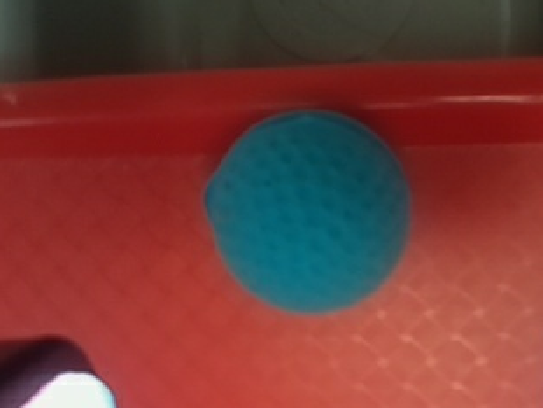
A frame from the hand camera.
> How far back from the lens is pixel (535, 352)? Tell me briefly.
13.9 centimetres, roughly.
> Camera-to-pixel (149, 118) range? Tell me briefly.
Around 13.6 centimetres.
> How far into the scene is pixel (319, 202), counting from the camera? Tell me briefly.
Roughly 11.5 centimetres from the viewpoint.
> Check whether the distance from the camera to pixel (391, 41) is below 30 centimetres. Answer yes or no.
Yes.
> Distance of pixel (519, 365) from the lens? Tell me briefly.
I'd say 13.9 centimetres.
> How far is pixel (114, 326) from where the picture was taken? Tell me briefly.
That's 15.5 centimetres.
